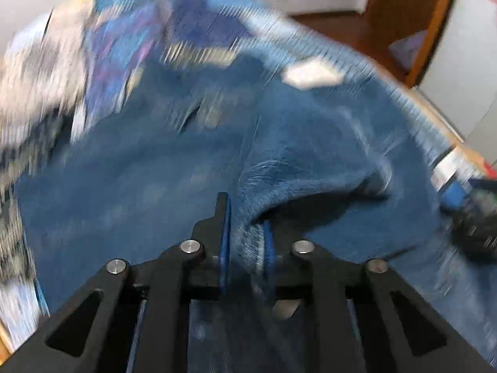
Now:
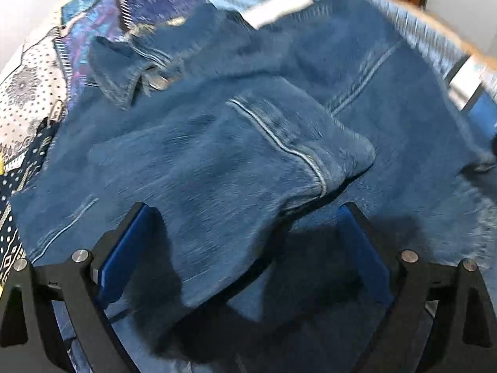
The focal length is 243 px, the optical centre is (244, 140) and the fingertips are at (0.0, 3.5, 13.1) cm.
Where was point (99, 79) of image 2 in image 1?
[151, 98]
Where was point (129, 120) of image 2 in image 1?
[179, 145]
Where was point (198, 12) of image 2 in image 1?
[244, 60]
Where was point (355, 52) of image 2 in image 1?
[376, 137]
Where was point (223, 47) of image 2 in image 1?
[269, 102]
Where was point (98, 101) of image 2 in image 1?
[143, 116]
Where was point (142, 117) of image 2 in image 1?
[192, 146]
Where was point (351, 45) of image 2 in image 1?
[373, 130]
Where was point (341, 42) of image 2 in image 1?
[366, 126]
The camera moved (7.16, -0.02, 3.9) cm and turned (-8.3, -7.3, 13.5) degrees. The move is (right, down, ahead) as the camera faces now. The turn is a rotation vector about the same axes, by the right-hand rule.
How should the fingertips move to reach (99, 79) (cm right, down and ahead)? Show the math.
Match in image 1: (151, 98)
Lens distortion: too large to triangulate
Estimated depth ≈ 22.5 cm
Right of the camera ≈ -15.8 cm
Down from the camera ≈ -6.5 cm
From the fingertips = (right, down, depth) - fingertips = (-15.8, -6.5, 22.5) - (0.0, 3.5, 13.1) = (-15.8, -10.0, 9.4) cm
Is that point where the fingertips would close? no
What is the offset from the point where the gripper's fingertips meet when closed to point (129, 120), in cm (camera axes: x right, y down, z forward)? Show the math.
Match in image 1: (179, 145)
Lens distortion: too large to triangulate
Estimated depth ≈ 21.3 cm
Right of the camera ≈ -10.9 cm
Down from the camera ≈ -1.9 cm
From the fingertips = (right, down, depth) - fingertips = (-10.9, -1.9, 21.3) - (0.0, 3.5, 13.1) = (-10.9, -5.4, 8.2) cm
Is that point where the fingertips would close? no
